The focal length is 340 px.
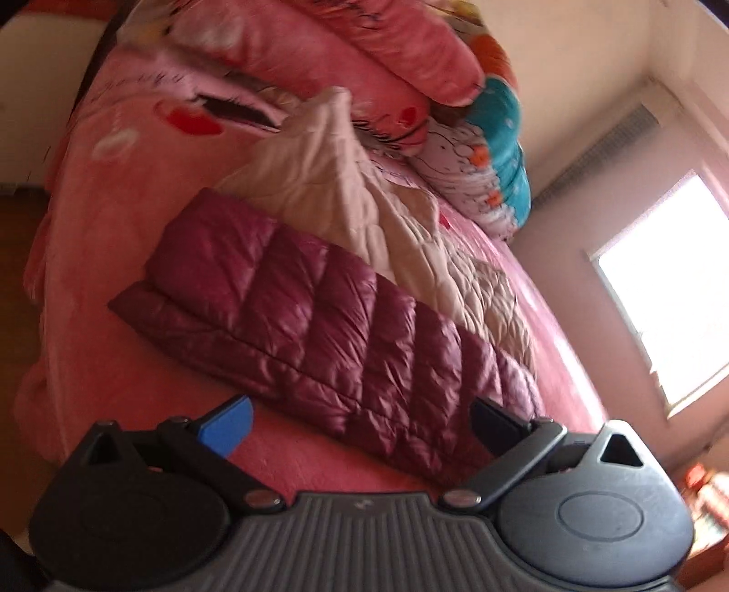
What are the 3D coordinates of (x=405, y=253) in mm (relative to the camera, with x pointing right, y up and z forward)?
(39, 64, 307)

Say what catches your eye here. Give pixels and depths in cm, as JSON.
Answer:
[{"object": "teal cartoon pillow", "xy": [501, 150], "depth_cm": 69.0}, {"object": "bed", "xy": [99, 357], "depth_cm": 13.2}]

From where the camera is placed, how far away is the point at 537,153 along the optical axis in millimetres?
1845

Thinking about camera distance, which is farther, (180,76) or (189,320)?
(180,76)

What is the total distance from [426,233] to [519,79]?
1.563 m

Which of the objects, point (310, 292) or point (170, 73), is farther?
point (170, 73)

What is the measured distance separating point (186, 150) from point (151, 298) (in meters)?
0.175

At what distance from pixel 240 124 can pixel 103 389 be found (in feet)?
1.134

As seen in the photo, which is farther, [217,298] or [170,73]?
[170,73]

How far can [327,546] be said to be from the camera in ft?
0.158

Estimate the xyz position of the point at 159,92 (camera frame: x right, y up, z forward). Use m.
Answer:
(-0.228, 0.258, 0.264)

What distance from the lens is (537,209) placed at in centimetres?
209.5

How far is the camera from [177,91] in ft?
0.937

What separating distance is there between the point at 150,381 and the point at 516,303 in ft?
1.620

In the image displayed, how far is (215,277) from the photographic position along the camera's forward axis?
168mm

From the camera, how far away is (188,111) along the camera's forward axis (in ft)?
0.910

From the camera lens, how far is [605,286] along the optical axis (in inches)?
74.78

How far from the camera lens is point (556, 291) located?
2111mm
